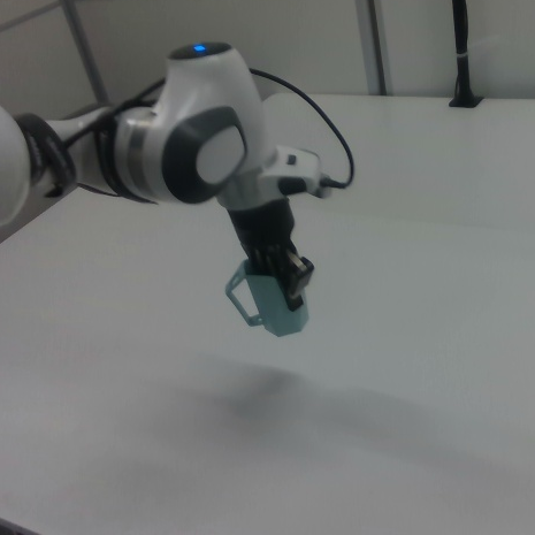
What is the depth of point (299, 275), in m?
0.853
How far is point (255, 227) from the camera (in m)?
0.827
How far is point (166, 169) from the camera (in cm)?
67.3
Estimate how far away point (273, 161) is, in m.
0.796
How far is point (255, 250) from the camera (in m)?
0.889
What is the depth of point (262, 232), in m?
0.832
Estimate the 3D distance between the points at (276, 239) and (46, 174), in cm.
26.9
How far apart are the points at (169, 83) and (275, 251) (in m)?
0.245
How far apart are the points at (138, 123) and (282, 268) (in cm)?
26.8
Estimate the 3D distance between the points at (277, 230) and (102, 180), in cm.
20.8
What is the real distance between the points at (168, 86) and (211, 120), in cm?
5.9
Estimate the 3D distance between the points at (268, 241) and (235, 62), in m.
0.215
